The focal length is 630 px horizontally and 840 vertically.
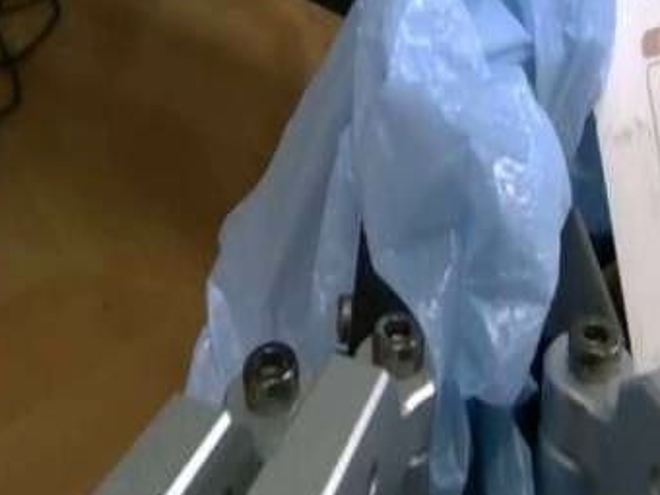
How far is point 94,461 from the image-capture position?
86.8 cm

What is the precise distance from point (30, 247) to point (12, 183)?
0.091 meters

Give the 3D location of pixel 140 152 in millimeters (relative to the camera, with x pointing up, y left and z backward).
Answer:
(125, 320, -1119)

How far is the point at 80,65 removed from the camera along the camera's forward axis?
1156 mm

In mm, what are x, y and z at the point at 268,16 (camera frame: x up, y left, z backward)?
(392, 134, -1419)

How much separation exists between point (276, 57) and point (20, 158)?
0.537 metres

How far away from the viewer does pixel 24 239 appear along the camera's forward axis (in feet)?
3.191

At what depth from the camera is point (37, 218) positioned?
3.263 ft

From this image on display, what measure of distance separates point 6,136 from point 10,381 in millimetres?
316

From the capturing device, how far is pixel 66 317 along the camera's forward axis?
3.092 ft

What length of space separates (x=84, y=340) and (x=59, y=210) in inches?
6.82

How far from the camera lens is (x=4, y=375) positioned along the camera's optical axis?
2.886 ft

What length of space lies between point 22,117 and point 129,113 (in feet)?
0.538

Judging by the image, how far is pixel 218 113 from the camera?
1229 millimetres

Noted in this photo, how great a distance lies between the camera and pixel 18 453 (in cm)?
84.4

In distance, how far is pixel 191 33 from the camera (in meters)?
1.299

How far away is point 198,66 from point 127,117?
0.593 ft

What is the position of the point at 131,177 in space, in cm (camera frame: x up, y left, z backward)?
(8.9, 32.5, -108.8)
